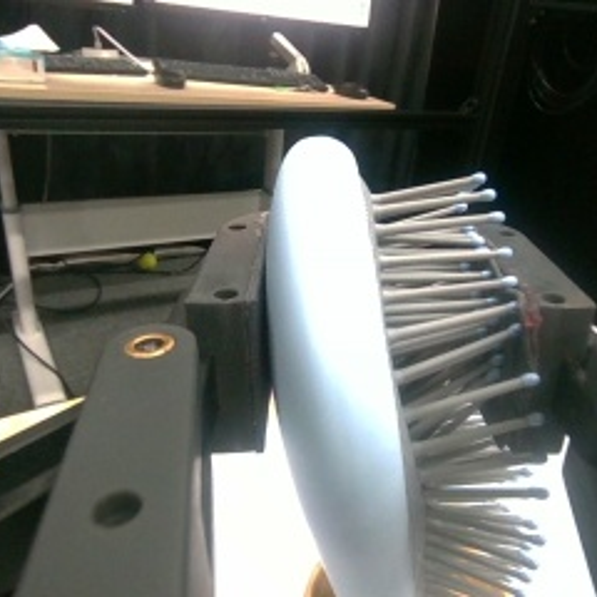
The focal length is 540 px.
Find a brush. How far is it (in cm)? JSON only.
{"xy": [431, 366], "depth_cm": 9.3}
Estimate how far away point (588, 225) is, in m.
1.31
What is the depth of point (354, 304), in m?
0.08
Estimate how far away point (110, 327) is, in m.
1.67
